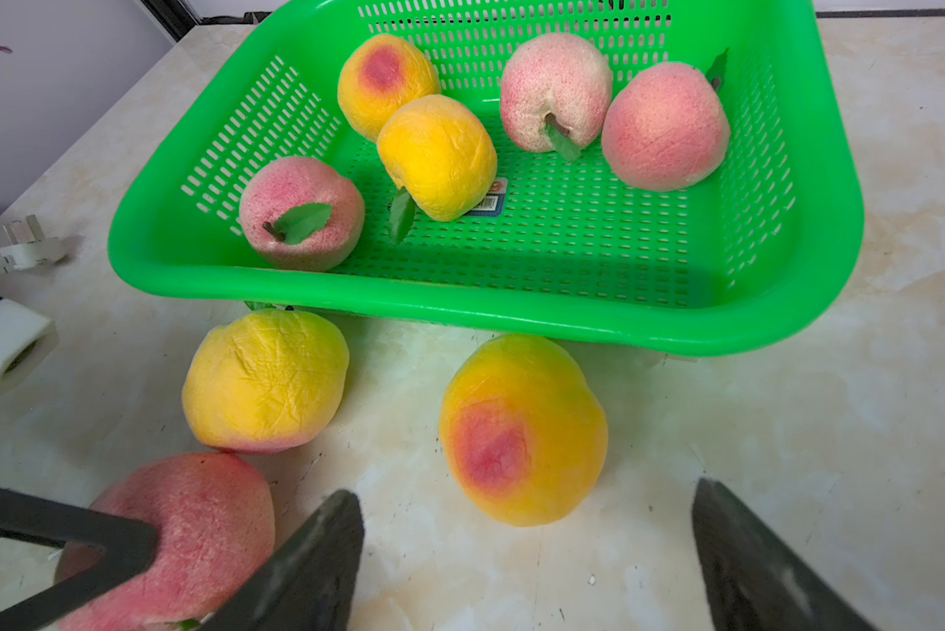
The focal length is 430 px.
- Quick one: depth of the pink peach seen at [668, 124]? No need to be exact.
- About 24 centimetres.
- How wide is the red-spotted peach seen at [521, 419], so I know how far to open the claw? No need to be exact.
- About 7 centimetres.
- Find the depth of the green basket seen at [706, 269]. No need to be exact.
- About 26 centimetres.
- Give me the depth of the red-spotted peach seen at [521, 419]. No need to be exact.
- About 17 centimetres.
